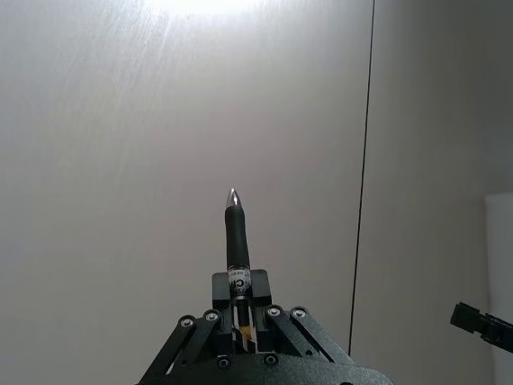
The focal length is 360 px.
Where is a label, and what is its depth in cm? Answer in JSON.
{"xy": [239, 277], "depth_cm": 16.3}
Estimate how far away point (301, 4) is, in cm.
66.4
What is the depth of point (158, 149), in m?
0.438
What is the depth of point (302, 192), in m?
0.551
